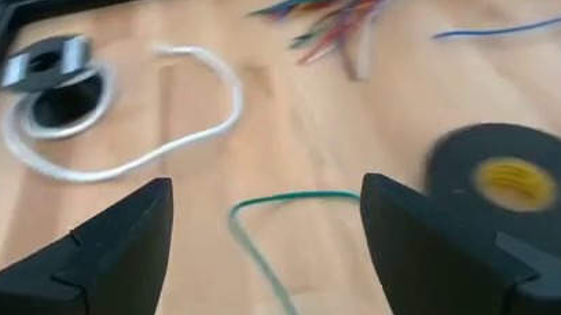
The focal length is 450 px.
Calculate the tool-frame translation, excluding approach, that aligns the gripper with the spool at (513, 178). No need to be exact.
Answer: right by 124 millimetres, then down by 43 millimetres
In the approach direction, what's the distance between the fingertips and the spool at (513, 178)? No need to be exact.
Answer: 93 millimetres
